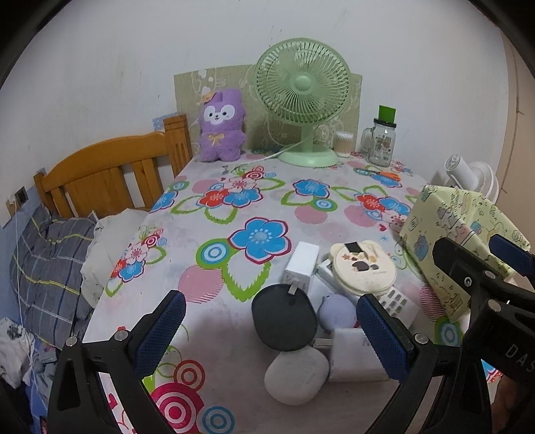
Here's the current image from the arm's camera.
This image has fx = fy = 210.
Query: In 'the cotton-swab jar is ___ the camera than the white plug adapter', which phrase, closer to or farther from, would make the sentence right?
Result: Farther from
Query: With the camera turned upside down around its lens axis, which side of the purple plush would the cotton-swab jar be on, right or left?
Result: Left
Query: Moving rightward in the image from the cream bear-shaped compact, is the gripper heading away from or toward the purple plush?
Result: Away from
Query: Does the purple plush need a smaller clear spot on the shelf than the white pebble-shaped case at (296,376) before the robot sets it down?
Result: No
Query: To move the cream bear-shaped compact farther from the frame's centre, would a left or right pan of the camera help?
Result: Left
Query: Would a negative result for the width of the purple plush minus the width of the white plug adapter indicate a calculation mistake?
Result: Yes
